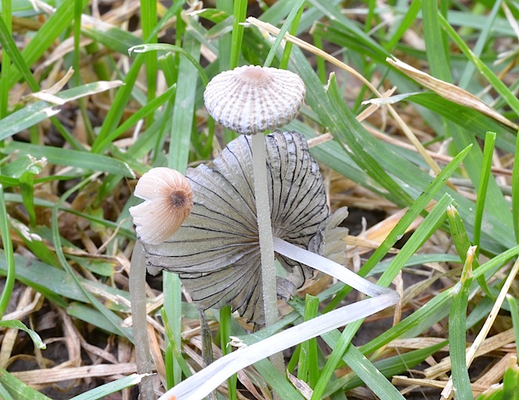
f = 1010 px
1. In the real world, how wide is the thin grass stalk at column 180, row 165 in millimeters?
about 4 mm
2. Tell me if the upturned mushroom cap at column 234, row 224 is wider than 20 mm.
yep
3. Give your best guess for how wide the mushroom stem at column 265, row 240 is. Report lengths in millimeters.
about 2 mm
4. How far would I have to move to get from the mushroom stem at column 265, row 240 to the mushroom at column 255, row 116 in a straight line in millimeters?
about 29 mm
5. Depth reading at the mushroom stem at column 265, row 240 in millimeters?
about 180 mm
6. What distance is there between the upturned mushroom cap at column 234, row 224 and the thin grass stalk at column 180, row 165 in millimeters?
about 46 mm
